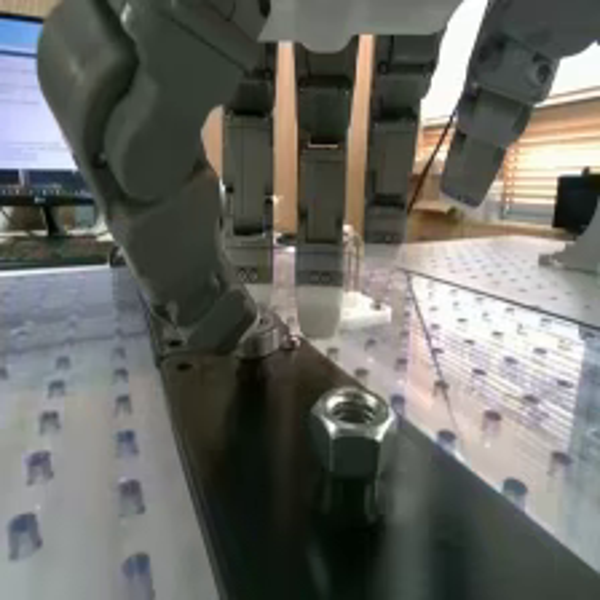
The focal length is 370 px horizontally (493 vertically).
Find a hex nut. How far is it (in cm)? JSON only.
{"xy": [352, 429], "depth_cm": 8.1}
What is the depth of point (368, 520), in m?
0.09
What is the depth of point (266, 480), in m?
0.10
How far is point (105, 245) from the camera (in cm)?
83.8
